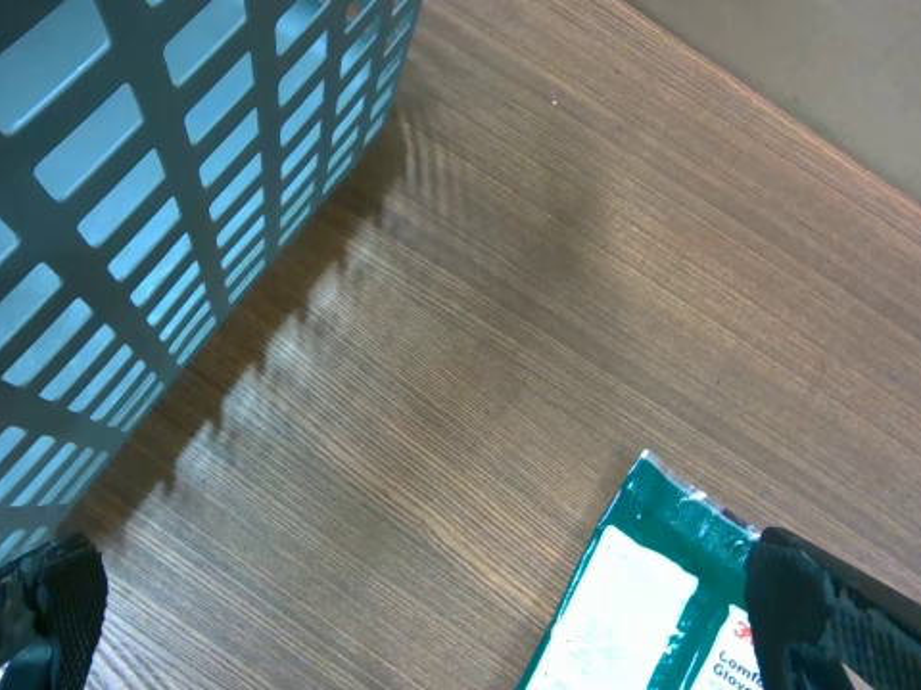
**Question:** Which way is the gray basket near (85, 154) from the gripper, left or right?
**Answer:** left

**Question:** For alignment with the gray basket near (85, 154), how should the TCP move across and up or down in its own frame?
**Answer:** 6.9 centimetres left, 5.2 centimetres up

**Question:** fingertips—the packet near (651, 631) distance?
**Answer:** approx. 27.4 centimetres

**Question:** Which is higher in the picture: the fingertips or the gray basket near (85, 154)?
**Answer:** the gray basket near (85, 154)

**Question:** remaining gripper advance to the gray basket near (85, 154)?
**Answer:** approx. 5.9 centimetres

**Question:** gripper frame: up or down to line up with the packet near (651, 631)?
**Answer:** down

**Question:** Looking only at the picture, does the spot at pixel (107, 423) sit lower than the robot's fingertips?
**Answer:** no

